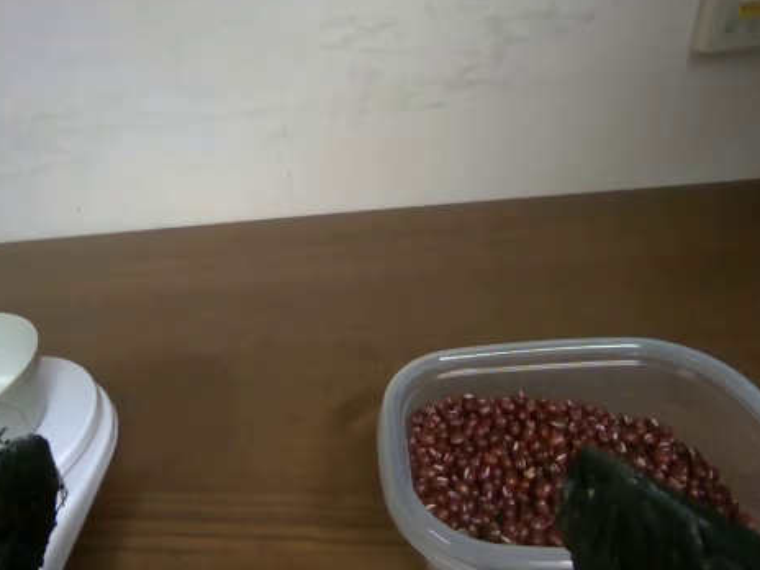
Poking the bowl seen at (641, 375) so it moves toward the image's vertical centre line: left or right side?

Right

Is a left pan the correct fix for the bowl seen at (641, 375) being off-centre?

No

Once the photo is flipped top to bottom, which side of the frame holds the scale seen at (77, 425), right or left?

Left

